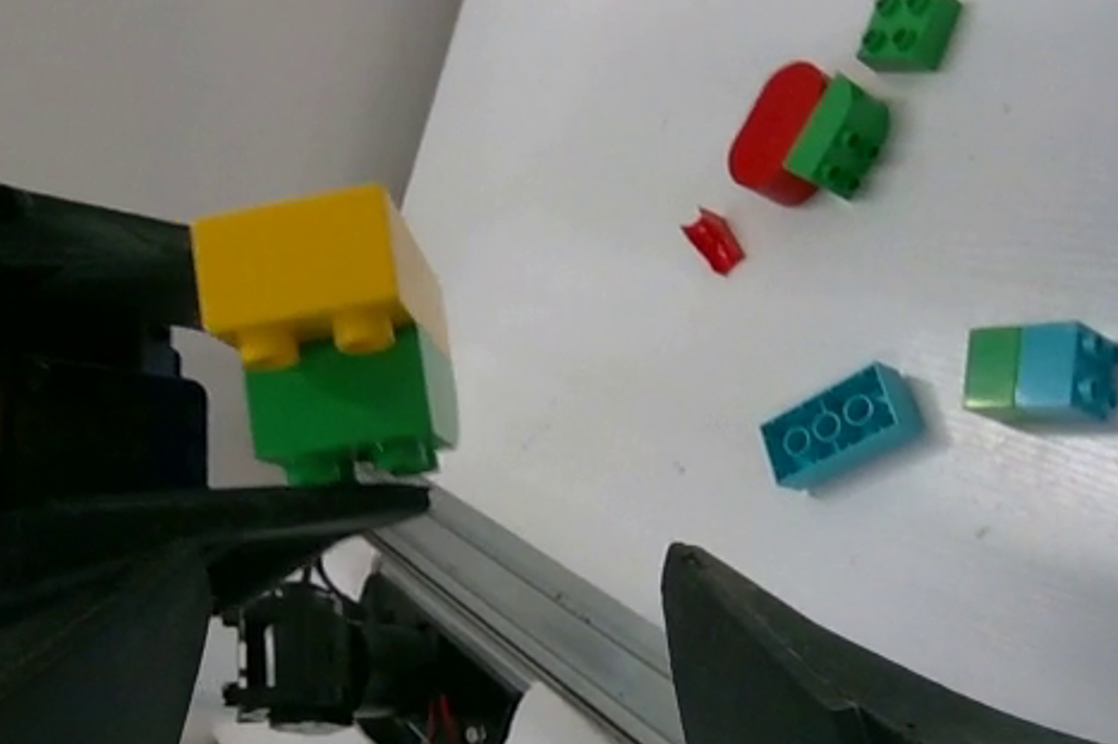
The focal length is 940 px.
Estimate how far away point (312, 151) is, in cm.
80.8
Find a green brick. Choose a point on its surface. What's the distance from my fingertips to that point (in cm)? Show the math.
Where the fingertips would meet: pixel (431, 566), depth ≈ 14.9 cm
Green brick: pixel (992, 345), depth ≈ 35.2 cm
Ahead = object depth - fingertip depth = 35.2 - 14.9 = 20.3 cm
Right of the fingertips ≈ 20.3 cm
Down from the fingertips ≈ -5.7 cm
Distance = sqrt(ahead^2 + right^2 + down^2) = sqrt(20.3^2 + 20.3^2 + (-5.7)^2) = 29.3 cm
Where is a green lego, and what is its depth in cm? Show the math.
Pixel: (913, 22)
Edge pixels: (871, 14), (947, 43)
Size in the image = sqrt((947 - 871)^2 + (43 - 14)^2) = 81 px
True size ≈ 3.7 cm
Distance from the camera = focal length * true size / size in the image = 940 * 3.7 / 81 = 42.9 cm
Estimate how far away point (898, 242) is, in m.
0.42
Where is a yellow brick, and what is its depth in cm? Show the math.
Pixel: (321, 266)
Edge pixels: (199, 297), (426, 265)
Size in the image = sqrt((426 - 199)^2 + (297 - 265)^2) = 229 px
True size ≈ 3.8 cm
Distance from the camera = focal length * true size / size in the image = 940 * 3.8 / 229 = 15.6 cm
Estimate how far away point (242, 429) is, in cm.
85.2
